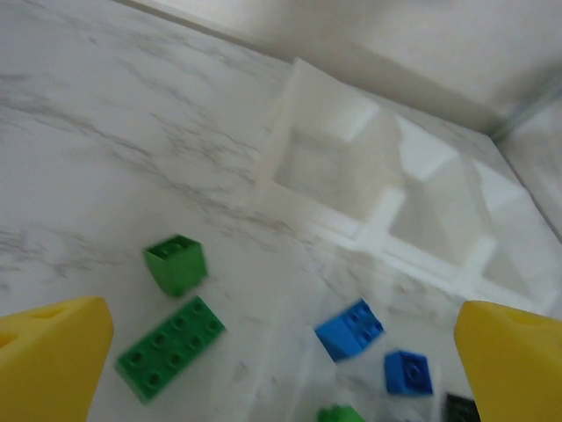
Guess how far the green plate @ 169,345 is from the lens. Measure in cm.
Answer: 21.1 cm
quick q: the small green brick @ 176,262 under 12 cm from the cam? Yes or no?
Answer: No
Depth-wise, which is further back, the blue brick @ 349,329 or the point at 538,94?
Answer: The point at 538,94
From the camera's point of view, which is nearer: the point at 376,185 or the point at 185,260?
Answer: The point at 185,260
Tell me how far it is between the small green brick @ 176,262 and the green plate @ 169,345. Measure in cm.
Answer: 5.4 cm
Of the point at 99,92 and the point at 454,203, which sits deeper in the scene?
Answer: The point at 454,203
Find the distance between the containers @ 378,193 and the camera. Measure in cm.
Answer: 31.8 cm
Estimate the distance from the camera to the point at 194,394. Measure in cm.
Answer: 22.2 cm
